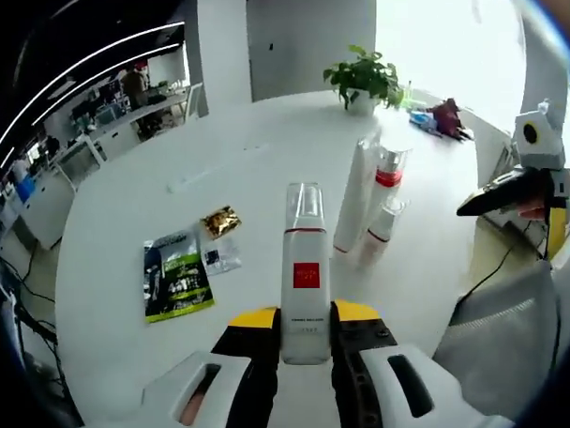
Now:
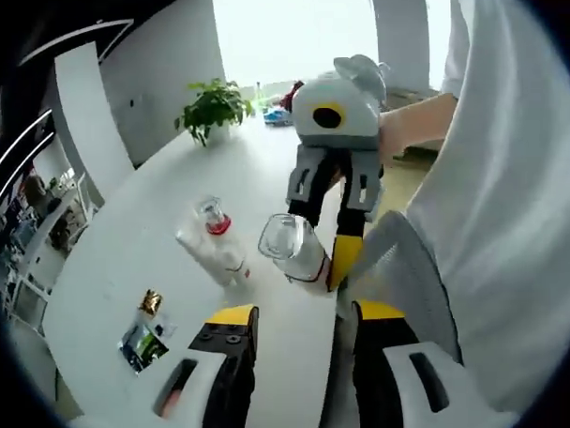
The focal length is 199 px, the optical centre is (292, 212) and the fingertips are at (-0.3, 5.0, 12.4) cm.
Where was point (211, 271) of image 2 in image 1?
[344, 222]
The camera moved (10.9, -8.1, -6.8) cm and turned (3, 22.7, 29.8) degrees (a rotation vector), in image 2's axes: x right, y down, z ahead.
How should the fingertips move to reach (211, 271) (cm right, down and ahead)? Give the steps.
In image 1: (344, 222)
Lens distortion: too large to triangulate
Depth ≈ 29.4 cm
Right of the camera ≈ -13.1 cm
Down from the camera ≈ 9.6 cm
From the fingertips = (right, down, depth) − fingertips = (-13.1, 9.6, 29.4) − (-0.3, 5.0, 12.4) = (-12.8, 4.6, 17.0) cm
If I closed now, would that point be between the fingertips? no
